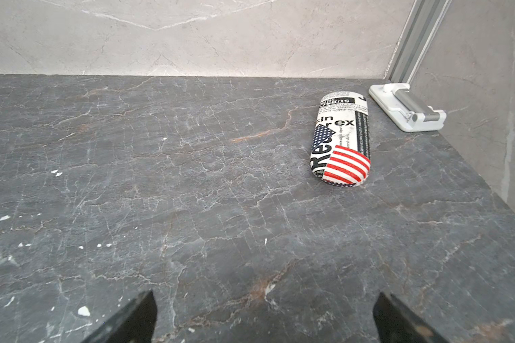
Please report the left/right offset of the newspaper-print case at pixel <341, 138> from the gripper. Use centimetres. right: 7.6
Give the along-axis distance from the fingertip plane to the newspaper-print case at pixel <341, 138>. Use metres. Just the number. 0.172
